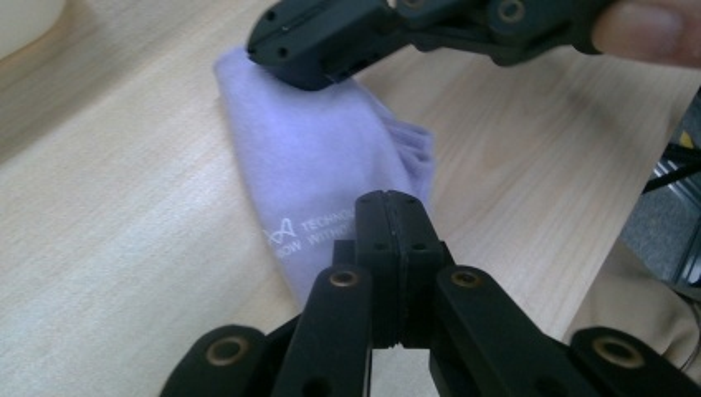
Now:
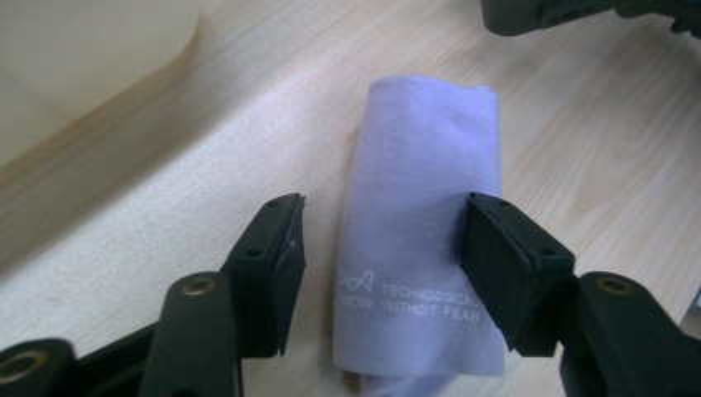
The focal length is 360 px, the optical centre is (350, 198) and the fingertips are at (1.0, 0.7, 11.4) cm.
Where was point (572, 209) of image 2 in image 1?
[480, 165]
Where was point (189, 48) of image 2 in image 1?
[58, 28]
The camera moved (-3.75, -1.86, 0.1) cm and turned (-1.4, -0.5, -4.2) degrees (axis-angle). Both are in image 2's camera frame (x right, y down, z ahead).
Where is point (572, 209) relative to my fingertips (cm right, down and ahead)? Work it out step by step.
Match in image 1: (480, 165)
Lens distortion: small
Without the rotation = (480, 165) rotated by (1.4, 0.5, 4.2) degrees = (486, 166)
Disparity in x = 486 - 572 = -86 px
Pixels from centre = 486 - 350 = 136 px
Depth = (focal length × move right - pixels from centre × move ahead) / disparity = (360 × (-3.75) - 136 × 0.1) / (-86) = (-1350 - 13.6) / (-86) = -1363.6 / (-86) = 15.9 cm
Right of the camera = (x - centre x) × depth / focal length = (572 - 350) × 15.9 / 360 = 9.8 cm
Down from the camera = (y - centre y) × depth / focal length = (209 - 198) × 15.9 / 360 = 0.5 cm
From the fingertips = (right, down, depth) - fingertips = (9.8, 0.5, 15.9) - (1.0, 0.7, 11.4) = (8.8, -0.2, 4.5) cm
Between the fingers? no
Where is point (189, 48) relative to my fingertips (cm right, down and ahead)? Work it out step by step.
Match in image 1: (58, 28)
Lens distortion: small
Without the rotation = (58, 28) rotated by (1.4, 0.5, 4.2) degrees = (73, -3)
Disparity in x = 73 - 189 = -116 px
Pixels from centre = 73 - 350 = -277 px
Depth = (focal length × move right - pixels from centre × move ahead) / disparity = (360 × (-3.75) - (-277) × 0.1) / (-116) = (-1350 - (-27.7)) / (-116) = -1322.3 / (-116) = 11.4 cm
Right of the camera = (x - centre x) × depth / focal length = (189 - 350) × 11.4 / 360 = -5.1 cm
Down from the camera = (y - centre y) × depth / focal length = (48 - 198) × 11.4 / 360 = -4.8 cm
From the fingertips = (right, down, depth) - fingertips = (-5.1, -4.8, 11.4) - (1.0, 0.7, 11.4) = (-6.1, -5.5, 0.0) cm
Between the fingers? no
